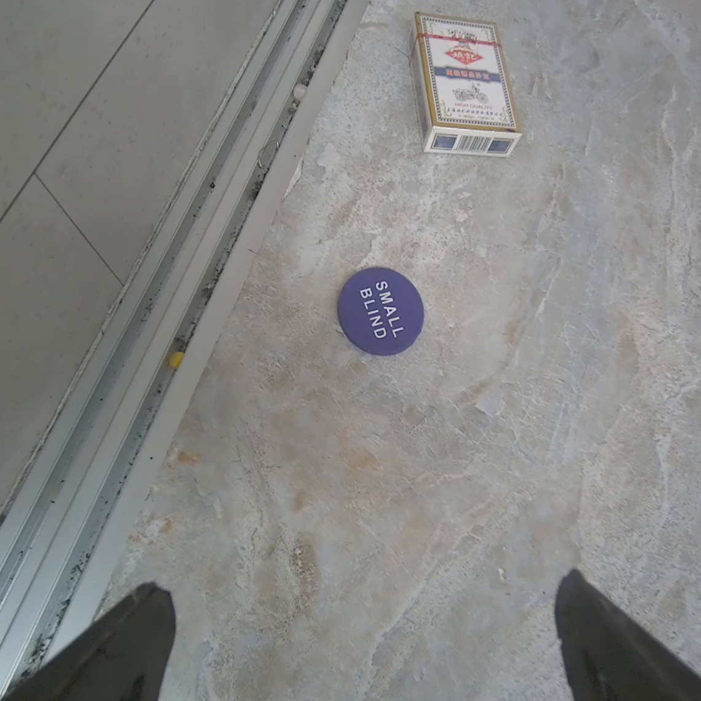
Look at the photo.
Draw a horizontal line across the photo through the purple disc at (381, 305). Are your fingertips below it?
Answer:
yes
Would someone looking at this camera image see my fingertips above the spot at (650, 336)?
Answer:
no
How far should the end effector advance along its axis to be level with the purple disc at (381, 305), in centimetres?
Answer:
roughly 14.8 centimetres
